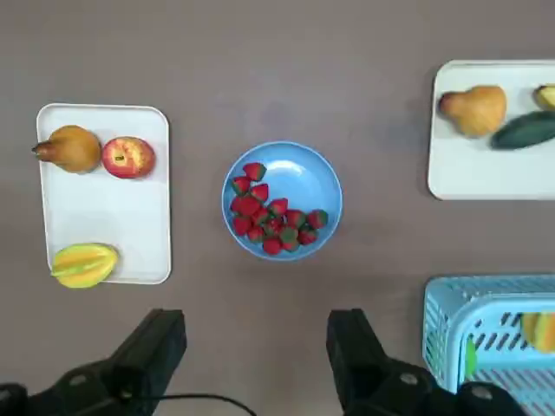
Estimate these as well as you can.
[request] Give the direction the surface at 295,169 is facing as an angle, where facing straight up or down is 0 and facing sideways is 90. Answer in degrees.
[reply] 2°
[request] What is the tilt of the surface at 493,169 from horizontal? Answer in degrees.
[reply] 0°
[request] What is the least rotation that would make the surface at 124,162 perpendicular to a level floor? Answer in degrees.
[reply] 87°
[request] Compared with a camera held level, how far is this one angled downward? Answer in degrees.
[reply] 81°
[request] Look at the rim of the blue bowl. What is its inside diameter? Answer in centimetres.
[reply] 18.9 cm
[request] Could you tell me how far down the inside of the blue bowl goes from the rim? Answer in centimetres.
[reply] 2.1 cm
